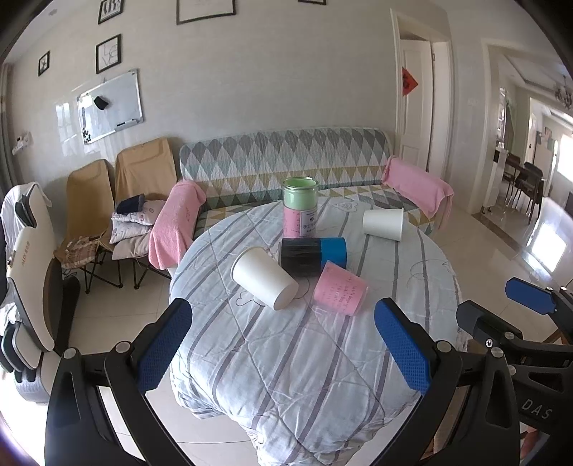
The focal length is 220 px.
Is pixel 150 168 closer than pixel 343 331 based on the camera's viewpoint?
No

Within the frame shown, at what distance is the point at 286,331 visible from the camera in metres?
0.28

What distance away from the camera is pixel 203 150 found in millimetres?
1313

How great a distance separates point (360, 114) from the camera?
1556 millimetres

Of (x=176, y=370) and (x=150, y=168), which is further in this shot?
(x=150, y=168)

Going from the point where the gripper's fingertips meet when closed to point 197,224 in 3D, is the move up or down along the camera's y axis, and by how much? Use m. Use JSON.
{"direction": "up", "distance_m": 0.099}

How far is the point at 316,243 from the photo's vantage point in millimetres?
354

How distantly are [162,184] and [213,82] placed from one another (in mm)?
799

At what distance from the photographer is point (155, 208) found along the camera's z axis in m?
1.25

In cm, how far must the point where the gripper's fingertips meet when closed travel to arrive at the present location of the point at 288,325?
18.8

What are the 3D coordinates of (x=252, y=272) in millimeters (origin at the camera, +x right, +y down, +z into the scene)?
(-41, 53, 313)

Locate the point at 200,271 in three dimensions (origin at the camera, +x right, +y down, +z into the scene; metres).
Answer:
(-0.154, 0.068, 0.396)

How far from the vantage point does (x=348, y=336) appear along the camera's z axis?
269mm

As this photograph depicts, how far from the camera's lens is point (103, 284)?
1311 millimetres

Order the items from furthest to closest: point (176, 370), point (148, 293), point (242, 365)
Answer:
1. point (148, 293)
2. point (176, 370)
3. point (242, 365)

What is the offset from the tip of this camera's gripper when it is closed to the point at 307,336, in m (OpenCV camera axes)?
(0.035, 0.102, 0.145)

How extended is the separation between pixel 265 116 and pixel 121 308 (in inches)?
66.13

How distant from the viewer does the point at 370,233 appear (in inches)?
17.69

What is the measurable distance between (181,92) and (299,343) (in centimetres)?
160.8

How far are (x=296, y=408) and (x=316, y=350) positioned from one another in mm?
84

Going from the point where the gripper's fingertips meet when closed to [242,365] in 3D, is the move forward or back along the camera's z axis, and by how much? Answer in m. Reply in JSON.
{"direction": "forward", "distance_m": 0.113}

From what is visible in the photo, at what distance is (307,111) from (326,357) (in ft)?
5.38

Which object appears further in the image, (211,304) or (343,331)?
(211,304)

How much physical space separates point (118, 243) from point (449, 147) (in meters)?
3.29

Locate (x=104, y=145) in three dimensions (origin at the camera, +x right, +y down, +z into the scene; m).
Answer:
(-1.335, -0.681, 1.162)

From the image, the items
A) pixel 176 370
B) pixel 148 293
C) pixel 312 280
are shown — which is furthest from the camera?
pixel 148 293

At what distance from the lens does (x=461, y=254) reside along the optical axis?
1.36 m
